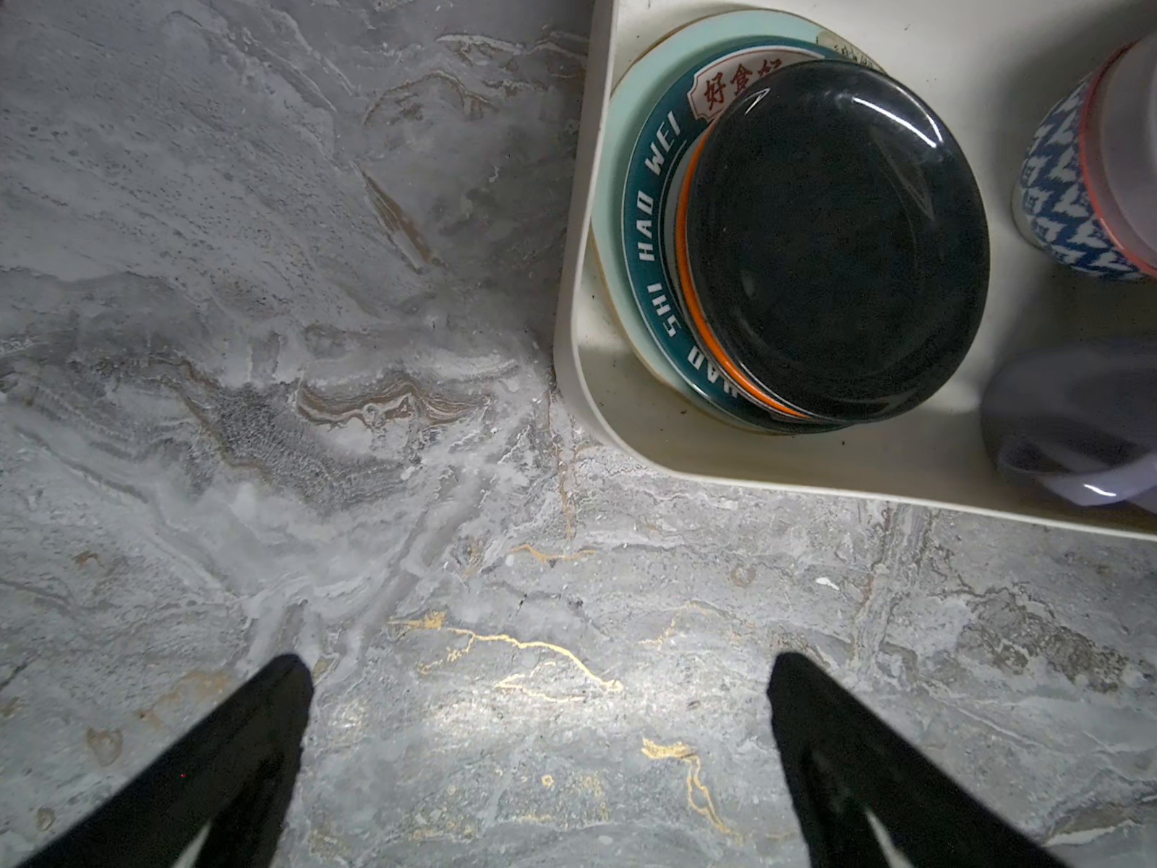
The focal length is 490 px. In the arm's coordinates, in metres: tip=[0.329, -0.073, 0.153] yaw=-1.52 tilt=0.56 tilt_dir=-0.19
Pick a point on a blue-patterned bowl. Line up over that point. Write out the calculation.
Blue-patterned bowl: pixel (1054, 196)
Going straight down, the gripper lands at: (494, 545)
Error right in the picture: about 0.282 m
Error up in the picture: about 0.162 m
Picture right, in the arm's axes = (cos(yaw), sin(yaw)) = (cos(-1.52), sin(-1.52)) = (0.051, -0.999)
Picture up, in the arm's axes = (-sin(yaw), cos(yaw)) = (0.999, 0.051)
Move = error right * picture right + error up * picture up = 0.282 * (0.051, -0.999) + 0.162 * (0.999, 0.051) = (0.176, -0.273) m
Goal = tip + move = (0.329, -0.073) + (0.176, -0.273) = (0.505, -0.346) m
Distance to move = sqrt(0.176^2 + (-0.273)^2) = 0.325 m
Already lined up (within 0.02 m)? 0.325 >= 0.02, so no
